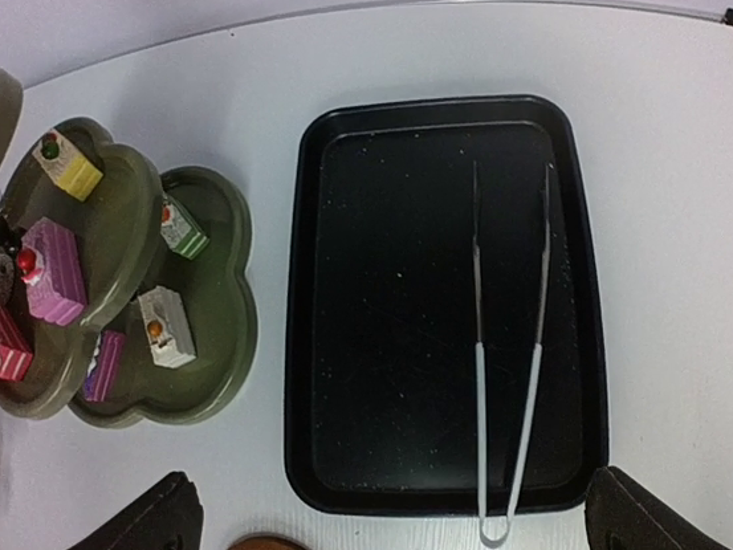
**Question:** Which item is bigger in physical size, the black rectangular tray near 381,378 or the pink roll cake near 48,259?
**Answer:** the black rectangular tray

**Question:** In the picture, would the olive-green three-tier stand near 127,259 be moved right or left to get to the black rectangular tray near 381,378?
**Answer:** right

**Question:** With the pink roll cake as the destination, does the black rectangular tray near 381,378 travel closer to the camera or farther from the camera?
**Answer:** closer

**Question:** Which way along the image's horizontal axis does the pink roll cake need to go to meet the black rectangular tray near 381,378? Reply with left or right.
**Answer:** right

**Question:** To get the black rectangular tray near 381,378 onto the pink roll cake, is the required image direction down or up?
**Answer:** up

